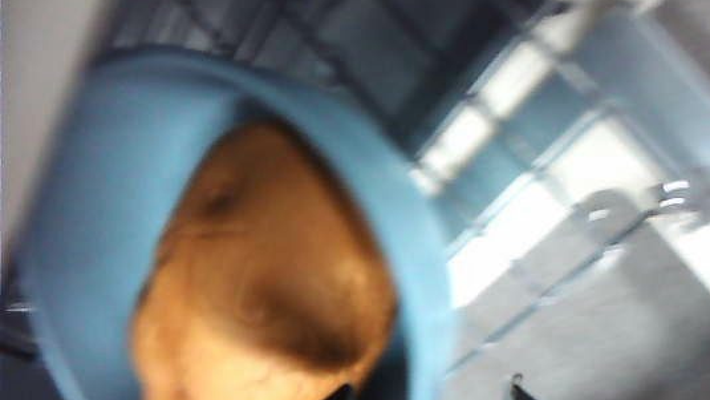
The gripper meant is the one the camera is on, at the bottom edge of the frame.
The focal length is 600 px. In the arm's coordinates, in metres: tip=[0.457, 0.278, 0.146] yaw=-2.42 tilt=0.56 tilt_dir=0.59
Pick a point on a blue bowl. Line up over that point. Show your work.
Blue bowl: pixel (398, 218)
Going straight down, the gripper lands at: (434, 397)
Error right in the image ≈ -0.008 m
Error up in the image ≈ 0.041 m
Image right, in the arm's axes = (cos(yaw), sin(yaw)) = (cos(-2.42), sin(-2.42)) = (-0.751, -0.661)
Image up, in the arm's axes = (-sin(yaw), cos(yaw)) = (0.661, -0.751)
Move = error right × image right + error up × image up = -0.008 × (-0.751, -0.661) + 0.041 × (0.661, -0.751) = (0.033, -0.026) m
Goal = tip + move = (0.457, 0.278) + (0.033, -0.026) = (0.490, 0.252) m
Length of the move = √(0.033² + (-0.026)²) = 0.042 m
Lined up before moving (within 0.02 m)? 0.042 ≥ 0.02, so no
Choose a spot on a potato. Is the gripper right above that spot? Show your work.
Potato: pixel (260, 304)
Going straight down, the gripper lands at: (434, 397)
Error right in the image ≈ -0.038 m
Error up in the image ≈ 0.019 m
Image right, in the arm's axes = (cos(yaw), sin(yaw)) = (cos(-2.42), sin(-2.42)) = (-0.751, -0.661)
Image up, in the arm's axes = (-sin(yaw), cos(yaw)) = (0.661, -0.751)
Move = error right × image right + error up × image up = -0.038 × (-0.751, -0.661) + 0.019 × (0.661, -0.751) = (0.041, 0.011) m
Goal = tip + move = (0.457, 0.278) + (0.041, 0.011) = (0.498, 0.289) m
Length of the move = √(0.041² + 0.011²) = 0.042 m
Lined up (within 0.02 m)? 0.042 ≥ 0.02, so no
